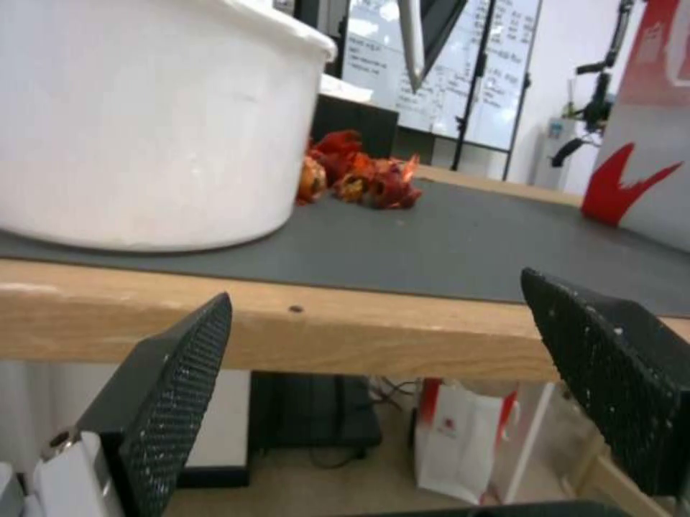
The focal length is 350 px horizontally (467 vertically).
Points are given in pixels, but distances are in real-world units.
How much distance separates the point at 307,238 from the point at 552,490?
145.3 cm

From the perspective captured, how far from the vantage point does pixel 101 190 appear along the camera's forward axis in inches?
5.31

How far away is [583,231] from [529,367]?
367mm

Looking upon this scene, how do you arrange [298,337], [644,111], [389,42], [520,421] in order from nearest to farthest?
[298,337], [644,111], [520,421], [389,42]

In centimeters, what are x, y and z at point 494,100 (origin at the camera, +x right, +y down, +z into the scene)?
(115.8, -92.8, 270.7)

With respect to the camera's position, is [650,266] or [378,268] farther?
[650,266]

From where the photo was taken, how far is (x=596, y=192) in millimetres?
583

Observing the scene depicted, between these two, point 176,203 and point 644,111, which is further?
point 644,111

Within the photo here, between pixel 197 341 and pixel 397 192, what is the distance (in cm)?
27.7

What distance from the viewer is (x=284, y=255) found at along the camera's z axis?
19.2 cm

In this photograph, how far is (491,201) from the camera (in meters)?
0.54

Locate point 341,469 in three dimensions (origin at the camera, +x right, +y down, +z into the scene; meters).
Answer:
(-0.016, 0.531, 1.167)

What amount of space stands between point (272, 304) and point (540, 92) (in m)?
3.32

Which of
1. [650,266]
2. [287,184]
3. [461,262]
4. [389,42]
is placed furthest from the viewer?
[389,42]

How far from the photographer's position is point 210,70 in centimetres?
13.6

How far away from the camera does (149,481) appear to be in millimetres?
72

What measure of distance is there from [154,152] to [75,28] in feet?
0.12

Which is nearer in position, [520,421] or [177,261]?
[177,261]

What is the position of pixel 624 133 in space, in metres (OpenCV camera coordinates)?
(0.438, -0.147, 0.541)

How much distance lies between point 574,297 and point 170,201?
149 mm

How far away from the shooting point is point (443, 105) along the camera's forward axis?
2634 mm

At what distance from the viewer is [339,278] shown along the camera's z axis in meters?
0.18

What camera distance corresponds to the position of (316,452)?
3.937 ft
